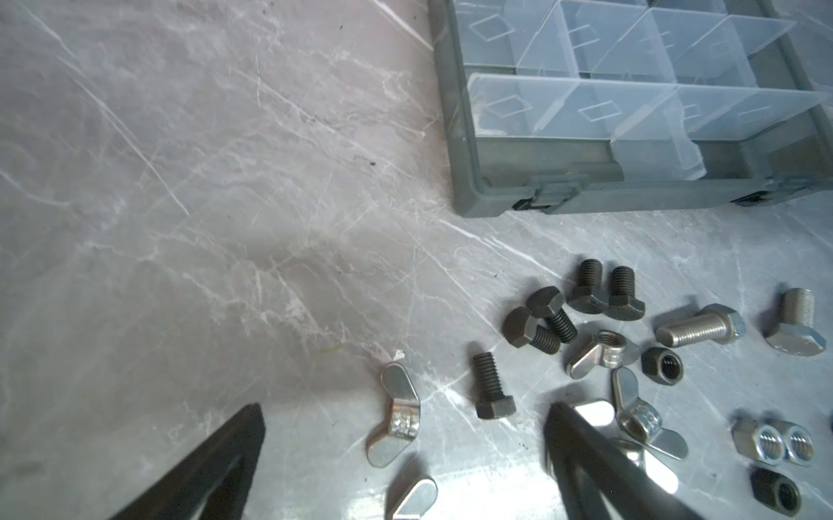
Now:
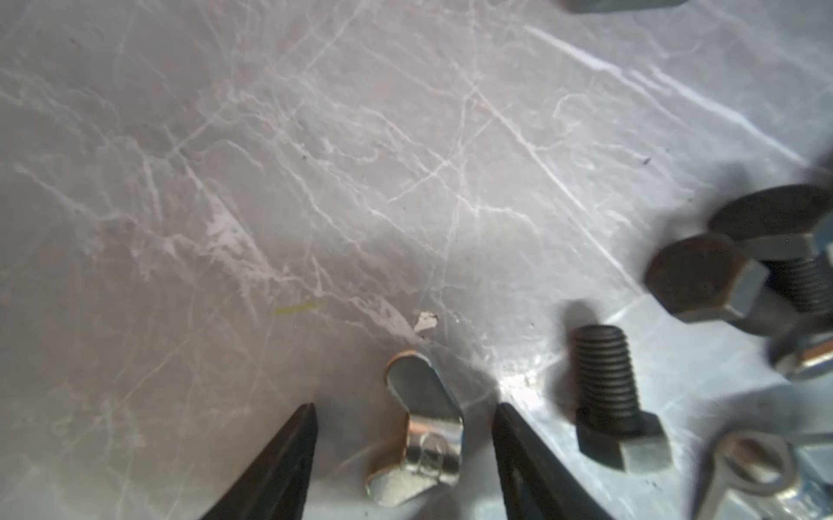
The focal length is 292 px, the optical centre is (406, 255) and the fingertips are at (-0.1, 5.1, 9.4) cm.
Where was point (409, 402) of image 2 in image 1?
[392, 391]
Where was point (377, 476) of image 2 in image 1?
[374, 444]
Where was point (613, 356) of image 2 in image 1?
[487, 363]
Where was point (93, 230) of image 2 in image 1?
[221, 308]
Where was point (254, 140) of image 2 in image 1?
[315, 264]
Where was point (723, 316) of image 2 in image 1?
[527, 341]
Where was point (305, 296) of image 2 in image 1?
[335, 342]
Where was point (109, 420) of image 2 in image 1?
[208, 426]
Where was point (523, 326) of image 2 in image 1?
[448, 355]
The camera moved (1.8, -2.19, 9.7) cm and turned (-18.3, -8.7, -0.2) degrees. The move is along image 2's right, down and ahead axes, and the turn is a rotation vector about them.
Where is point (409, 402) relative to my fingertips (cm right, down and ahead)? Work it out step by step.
In image 1: (392, 391)
Lens distortion: small
Without the rotation = (392, 391) rotated by (18.3, 8.7, 0.2) degrees = (436, 289)
Disparity in y = 289 - 402 = -113 px
Pixels from centre = 289 - 255 = 34 px
Depth = (focal length · move down - pixels from centre · move ahead) / disparity = (292 · (-2.19) - 34 · 9.7) / (-113) = (-639.48 - 329.8) / (-113) = -969.28 / (-113) = 8.6 cm
Right of the camera ≈ 0.1 cm
Down from the camera ≈ 4.0 cm
From the fingertips = (right, down, depth) - fingertips = (0.1, 4.0, 8.6) - (-0.1, 5.1, 9.4) = (0.2, -1.1, -0.8) cm
Is that point where the fingertips would close? maybe
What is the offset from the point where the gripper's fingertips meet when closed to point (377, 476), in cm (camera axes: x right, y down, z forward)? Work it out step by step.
In image 1: (374, 444)
Lens distortion: small
Without the rotation = (374, 444) rotated by (18.3, 8.7, 0.2) degrees = (420, 330)
Disparity in y = 330 - 476 = -146 px
Pixels from centre = 330 - 255 = 75 px
Depth = (focal length · move down - pixels from centre · move ahead) / disparity = (292 · (-2.19) - 75 · 9.7) / (-146) = (-639.48 - 727.5) / (-146) = -1366.98 / (-146) = 9.4 cm
Right of the camera ≈ -0.9 cm
Down from the camera ≈ 6.7 cm
From the fingertips = (right, down, depth) - fingertips = (-0.9, 6.7, 9.4) - (-0.1, 5.1, 9.4) = (-0.8, 1.6, 0.0) cm
Is that point where the fingertips would close? maybe
